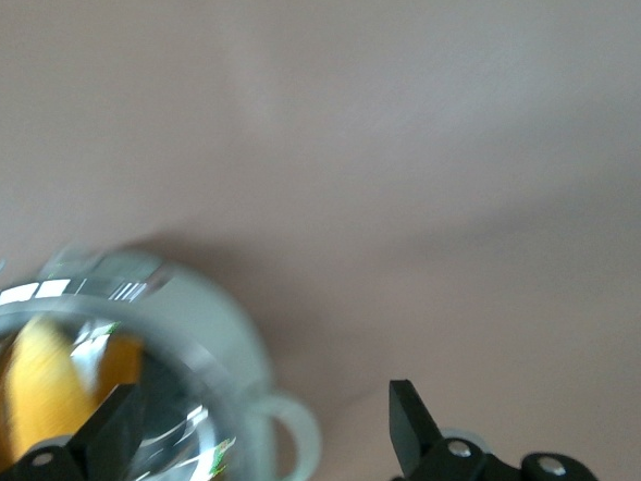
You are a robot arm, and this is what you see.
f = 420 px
How far is the corn located at column 36, row 390 from the tool's pointing line, up or down, in the wrist camera image? Answer in a sentence.
=> In the gripper frame, the corn located at column 36, row 390's up/down displacement from the approach line is 47 mm down.
Does the end effector have to travel left to line up with the pot located at column 218, row 320?
=> yes
For alignment with the corn located at column 36, row 390, what lateral step should the arm take? Answer in a sentence.
=> The side offset from the fingertips to the corn located at column 36, row 390 works out to 148 mm left.
